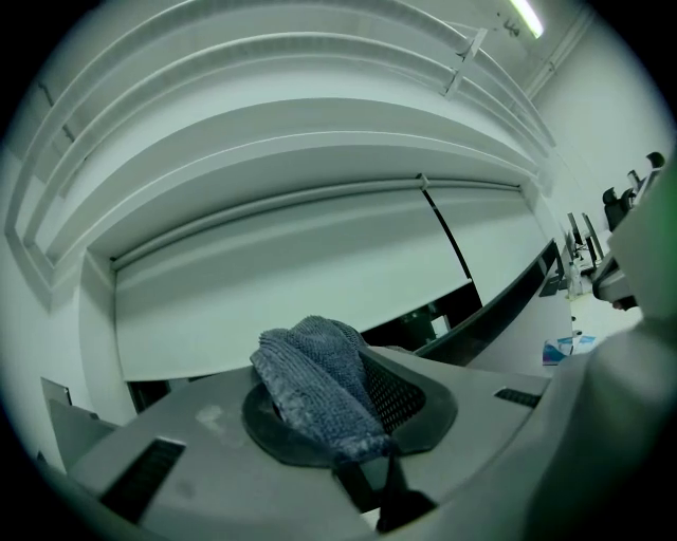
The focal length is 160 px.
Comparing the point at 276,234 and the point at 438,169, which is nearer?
the point at 276,234

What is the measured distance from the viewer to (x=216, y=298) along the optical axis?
469 mm

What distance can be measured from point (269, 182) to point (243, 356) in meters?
0.62

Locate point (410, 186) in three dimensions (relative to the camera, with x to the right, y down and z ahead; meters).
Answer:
(0.371, -0.433, 0.740)

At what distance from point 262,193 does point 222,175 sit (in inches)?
6.68

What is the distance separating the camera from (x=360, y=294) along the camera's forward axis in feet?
1.80

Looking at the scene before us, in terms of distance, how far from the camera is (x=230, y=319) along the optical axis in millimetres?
458

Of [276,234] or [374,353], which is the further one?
[276,234]

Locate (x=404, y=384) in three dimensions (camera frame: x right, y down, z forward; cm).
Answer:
(3.0, 5.3, 6.1)

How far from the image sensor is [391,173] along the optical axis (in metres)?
0.69

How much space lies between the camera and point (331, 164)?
1.805 feet

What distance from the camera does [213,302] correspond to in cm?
46.3

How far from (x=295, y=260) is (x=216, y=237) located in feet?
1.13

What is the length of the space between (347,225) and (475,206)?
0.91 m

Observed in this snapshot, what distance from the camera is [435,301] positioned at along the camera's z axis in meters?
0.58

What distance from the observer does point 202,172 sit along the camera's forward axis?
0.38 metres

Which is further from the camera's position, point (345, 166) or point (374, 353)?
point (345, 166)

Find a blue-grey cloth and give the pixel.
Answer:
[317, 386]
